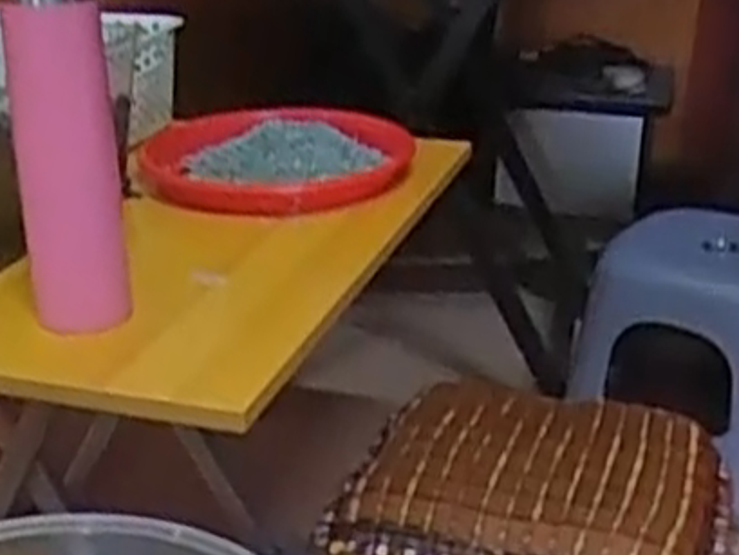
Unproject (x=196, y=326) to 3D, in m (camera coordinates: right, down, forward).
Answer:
(-0.163, 0.046, 1.148)

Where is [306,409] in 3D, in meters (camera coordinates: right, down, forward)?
(-0.096, 0.201, 1.861)

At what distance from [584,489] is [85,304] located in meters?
0.432

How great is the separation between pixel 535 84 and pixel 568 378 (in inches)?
32.53

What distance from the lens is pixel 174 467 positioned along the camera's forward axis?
134.2cm

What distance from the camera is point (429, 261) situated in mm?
2173

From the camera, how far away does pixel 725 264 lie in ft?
5.069

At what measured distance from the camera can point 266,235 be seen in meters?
1.092

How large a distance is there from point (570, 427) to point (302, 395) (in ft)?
2.721

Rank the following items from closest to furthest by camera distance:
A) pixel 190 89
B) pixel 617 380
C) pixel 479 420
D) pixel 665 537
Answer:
pixel 665 537 < pixel 479 420 < pixel 617 380 < pixel 190 89

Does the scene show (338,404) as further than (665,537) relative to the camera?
Yes

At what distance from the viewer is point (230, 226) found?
3.576ft

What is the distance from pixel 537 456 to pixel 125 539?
543 mm

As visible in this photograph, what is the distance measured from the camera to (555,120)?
230.3cm

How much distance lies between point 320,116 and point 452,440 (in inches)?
14.05

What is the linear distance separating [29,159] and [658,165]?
1.990 metres

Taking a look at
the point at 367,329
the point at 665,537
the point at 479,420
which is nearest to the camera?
the point at 665,537

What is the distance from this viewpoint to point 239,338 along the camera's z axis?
1167 mm

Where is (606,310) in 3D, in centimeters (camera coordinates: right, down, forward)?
(30.8, 4.3, 162.5)

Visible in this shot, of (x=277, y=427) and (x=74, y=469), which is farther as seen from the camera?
(x=277, y=427)

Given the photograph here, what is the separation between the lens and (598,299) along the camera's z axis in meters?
1.643

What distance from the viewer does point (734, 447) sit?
1525mm

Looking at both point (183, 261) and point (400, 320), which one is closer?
point (183, 261)
